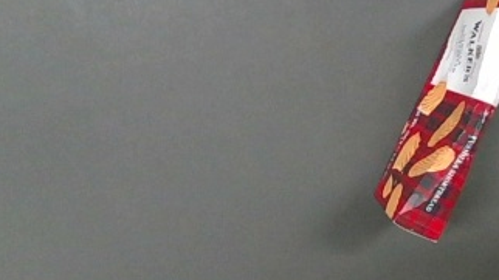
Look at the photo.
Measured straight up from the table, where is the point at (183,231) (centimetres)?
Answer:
0.0 cm
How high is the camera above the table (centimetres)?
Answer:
57.8 cm
